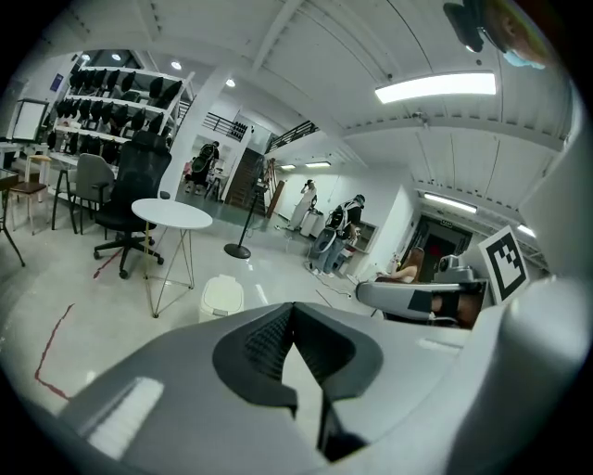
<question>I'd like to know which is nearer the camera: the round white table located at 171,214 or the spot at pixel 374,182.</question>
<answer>round white table located at 171,214</answer>
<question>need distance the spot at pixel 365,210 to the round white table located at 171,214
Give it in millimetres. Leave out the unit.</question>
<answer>3380</answer>
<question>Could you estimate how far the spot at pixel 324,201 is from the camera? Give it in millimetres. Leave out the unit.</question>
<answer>4169</answer>
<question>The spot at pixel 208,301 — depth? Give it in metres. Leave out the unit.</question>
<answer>0.543</answer>
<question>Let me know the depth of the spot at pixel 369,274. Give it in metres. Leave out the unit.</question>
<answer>2.843</answer>
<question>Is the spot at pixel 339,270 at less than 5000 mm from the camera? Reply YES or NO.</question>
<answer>YES</answer>
